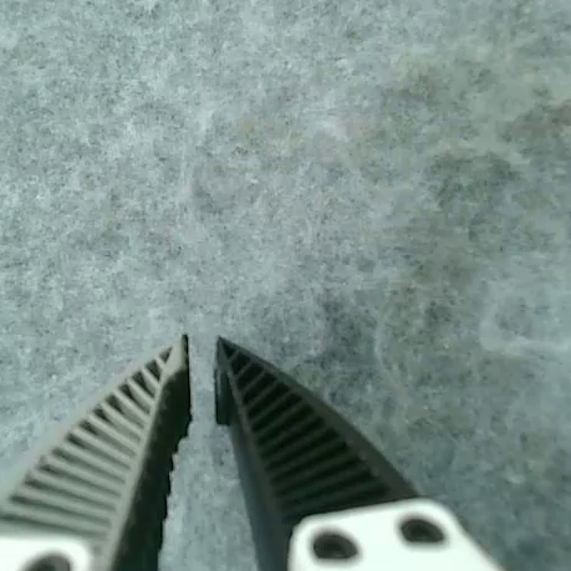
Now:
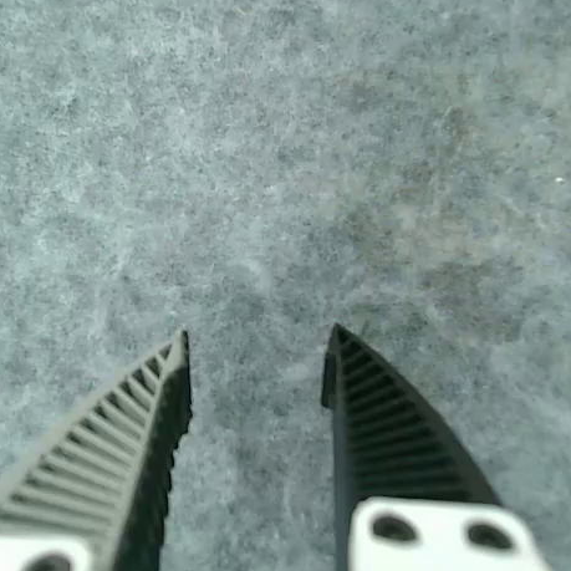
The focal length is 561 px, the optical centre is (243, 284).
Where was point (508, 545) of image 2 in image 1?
on the gripper
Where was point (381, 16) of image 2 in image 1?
out of view
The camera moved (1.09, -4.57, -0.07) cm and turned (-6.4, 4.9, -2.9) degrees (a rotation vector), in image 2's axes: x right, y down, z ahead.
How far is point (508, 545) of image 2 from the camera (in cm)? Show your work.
Match in image 1: it moves with the camera, so can't triangulate
Depth ≈ 7.3 cm
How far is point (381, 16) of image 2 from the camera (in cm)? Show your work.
Match in image 1: out of view, so can't triangulate
Depth ≈ 17.2 cm
